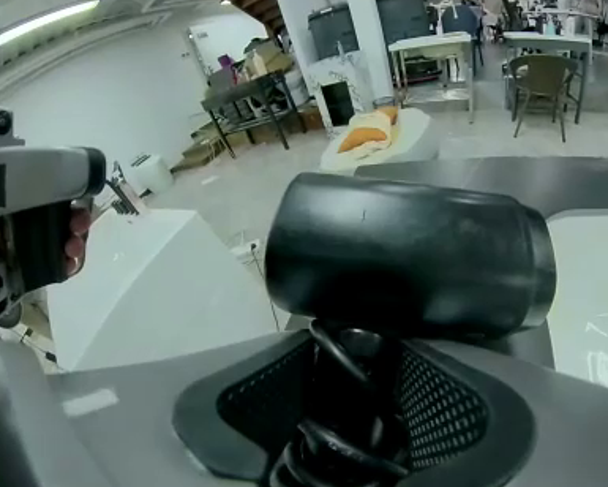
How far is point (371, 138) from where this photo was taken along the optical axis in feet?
4.75

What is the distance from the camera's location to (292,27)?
6.997ft

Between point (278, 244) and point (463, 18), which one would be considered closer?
point (278, 244)

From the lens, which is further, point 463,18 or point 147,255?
point 463,18

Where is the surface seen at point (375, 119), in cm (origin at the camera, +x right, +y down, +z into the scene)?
(47.9, -88.5, 150.3)

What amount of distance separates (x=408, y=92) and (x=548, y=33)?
151.0cm

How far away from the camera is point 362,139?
1.50m

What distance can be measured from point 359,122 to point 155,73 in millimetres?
4312

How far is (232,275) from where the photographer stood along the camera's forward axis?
1121 millimetres

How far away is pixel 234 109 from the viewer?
3.15 m

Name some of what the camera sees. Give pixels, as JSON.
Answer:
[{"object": "hair dryer", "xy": [406, 252]}]

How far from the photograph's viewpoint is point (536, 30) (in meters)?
1.01

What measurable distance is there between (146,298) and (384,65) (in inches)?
101.99

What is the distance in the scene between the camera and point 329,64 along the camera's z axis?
1.78 m

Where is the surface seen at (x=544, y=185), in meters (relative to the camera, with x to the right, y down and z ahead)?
(0.238, -0.055, 0.159)

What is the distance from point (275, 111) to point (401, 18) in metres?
1.84

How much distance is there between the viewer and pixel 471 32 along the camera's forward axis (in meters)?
1.49

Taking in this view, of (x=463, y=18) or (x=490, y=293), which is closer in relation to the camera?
(x=490, y=293)
